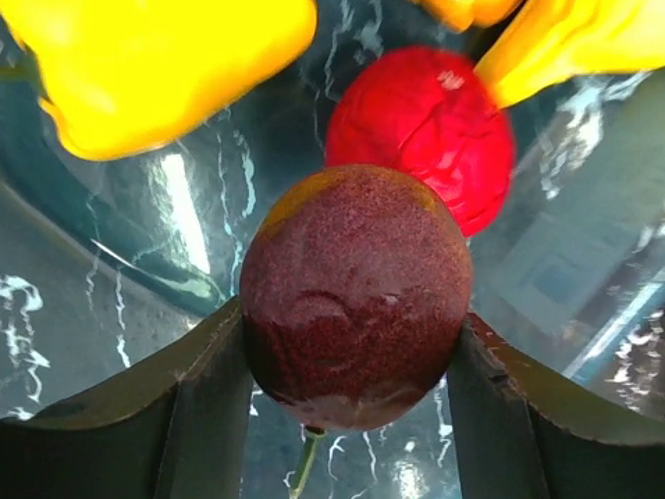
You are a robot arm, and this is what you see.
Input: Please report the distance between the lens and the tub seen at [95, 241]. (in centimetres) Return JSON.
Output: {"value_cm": 22.9}
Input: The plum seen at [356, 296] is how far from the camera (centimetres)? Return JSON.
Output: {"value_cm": 11.4}
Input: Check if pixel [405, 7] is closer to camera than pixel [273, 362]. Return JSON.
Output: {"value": false}
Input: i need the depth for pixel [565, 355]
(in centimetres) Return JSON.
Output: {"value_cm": 17.8}
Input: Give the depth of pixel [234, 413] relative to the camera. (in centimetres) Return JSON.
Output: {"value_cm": 11.7}
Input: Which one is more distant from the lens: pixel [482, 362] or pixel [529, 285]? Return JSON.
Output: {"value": "pixel [529, 285]"}
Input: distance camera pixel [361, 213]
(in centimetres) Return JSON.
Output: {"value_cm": 11.6}
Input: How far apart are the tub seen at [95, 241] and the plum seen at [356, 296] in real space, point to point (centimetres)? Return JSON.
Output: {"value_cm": 15.6}
